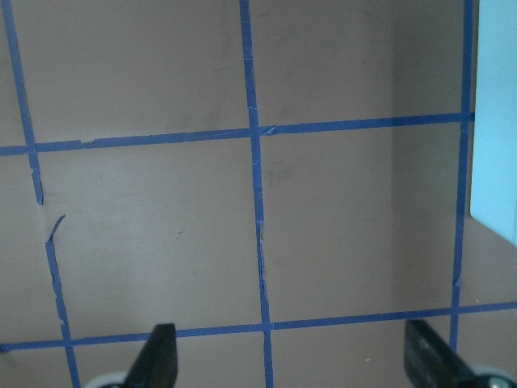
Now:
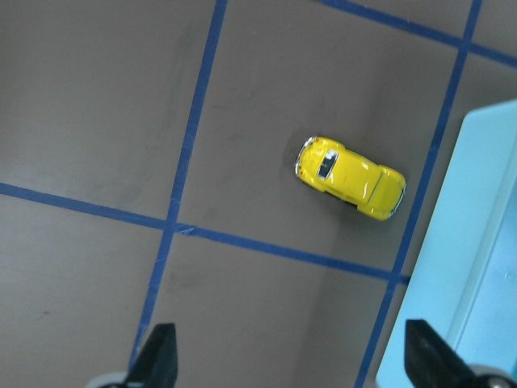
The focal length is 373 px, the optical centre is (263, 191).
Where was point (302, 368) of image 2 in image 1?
[403, 223]
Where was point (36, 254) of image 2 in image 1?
[158, 187]
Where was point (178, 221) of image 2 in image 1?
[259, 125]
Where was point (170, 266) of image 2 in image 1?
[265, 166]
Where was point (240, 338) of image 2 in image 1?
[341, 211]
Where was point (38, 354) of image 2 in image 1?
[185, 268]
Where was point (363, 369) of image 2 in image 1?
[459, 209]
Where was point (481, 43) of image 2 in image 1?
out of view
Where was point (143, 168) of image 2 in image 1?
[218, 89]
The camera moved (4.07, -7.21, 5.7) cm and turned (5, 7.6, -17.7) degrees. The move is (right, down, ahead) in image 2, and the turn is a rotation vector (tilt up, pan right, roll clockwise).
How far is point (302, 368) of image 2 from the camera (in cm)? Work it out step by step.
Same point in image 1: (403, 223)
Lens distortion: small
Corrected for the turn = (403, 223) rotated by (-5, -7.6, 17.7) degrees = (331, 287)
Disparity in y = 287 - 368 = -81 px
Pixels from centre = 287 - 191 = 96 px
Depth = (focal length × move down - pixels from centre × move ahead) / disparity = (373 × (-7.21) - 96 × 5.7) / (-81) = (-2689.33 - 547.2) / (-81) = -3236.53 / (-81) = 40.0 cm
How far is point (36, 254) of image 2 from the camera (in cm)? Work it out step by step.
Same point in image 1: (158, 187)
Lens distortion: small
Corrected for the turn = (158, 187) rotated by (-5, -7.6, 17.7) degrees = (105, 179)
Disparity in y = 179 - 254 = -75 px
Pixels from centre = 179 - 191 = -12 px
Depth = (focal length × move down - pixels from centre × move ahead) / disparity = (373 × (-7.21) - (-12) × 5.7) / (-75) = (-2689.33 - (-68.4)) / (-75) = -2620.93 / (-75) = 34.9 cm
